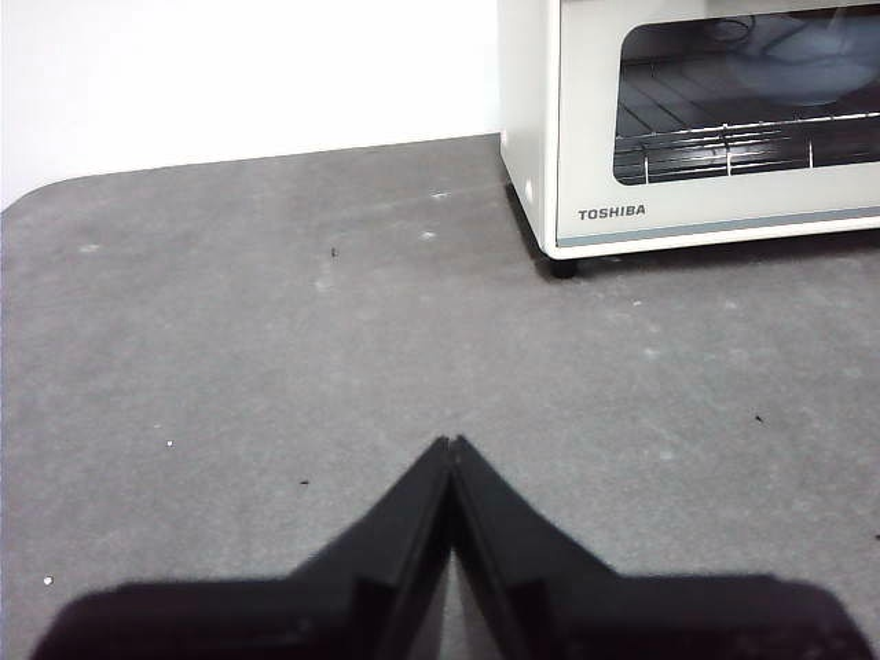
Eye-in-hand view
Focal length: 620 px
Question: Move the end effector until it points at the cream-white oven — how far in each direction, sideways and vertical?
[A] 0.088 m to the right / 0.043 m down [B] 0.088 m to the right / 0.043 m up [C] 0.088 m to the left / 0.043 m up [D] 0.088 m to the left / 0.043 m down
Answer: B

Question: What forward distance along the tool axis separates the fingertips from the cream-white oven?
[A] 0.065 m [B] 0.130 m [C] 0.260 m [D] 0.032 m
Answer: C

